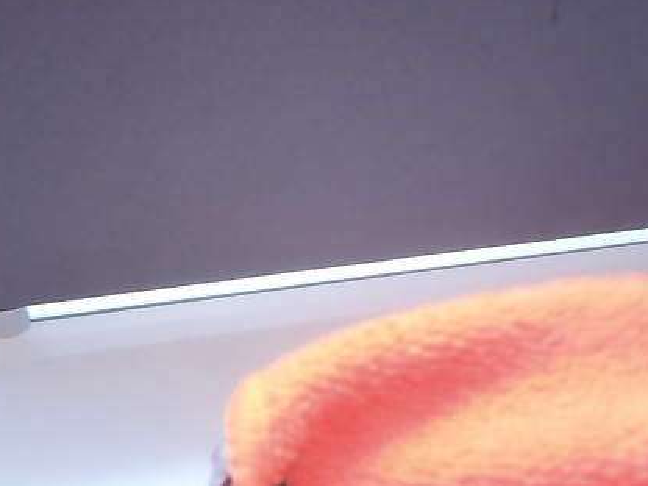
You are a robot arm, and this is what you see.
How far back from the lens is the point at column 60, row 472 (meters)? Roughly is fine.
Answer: Approximately 0.36 m.
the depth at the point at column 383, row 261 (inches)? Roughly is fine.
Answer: Roughly 18 in.
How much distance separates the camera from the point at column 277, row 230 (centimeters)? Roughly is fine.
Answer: 43 cm, roughly.
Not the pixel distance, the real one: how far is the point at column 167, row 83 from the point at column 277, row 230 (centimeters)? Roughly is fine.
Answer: My estimate is 12 cm.
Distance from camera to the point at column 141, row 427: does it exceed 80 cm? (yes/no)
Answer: no
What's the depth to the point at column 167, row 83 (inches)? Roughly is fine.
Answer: Close to 14 in.
